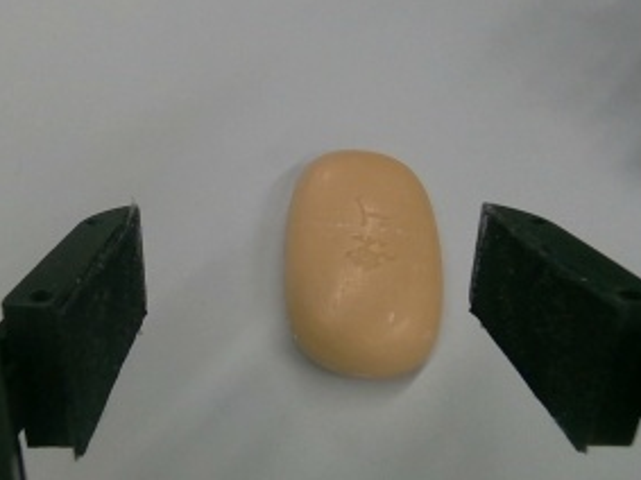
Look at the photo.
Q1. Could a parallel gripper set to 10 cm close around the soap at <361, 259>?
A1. yes

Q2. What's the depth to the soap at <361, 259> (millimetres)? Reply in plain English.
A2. Relative to the camera, the soap at <361, 259> sits at a depth of 169 mm.

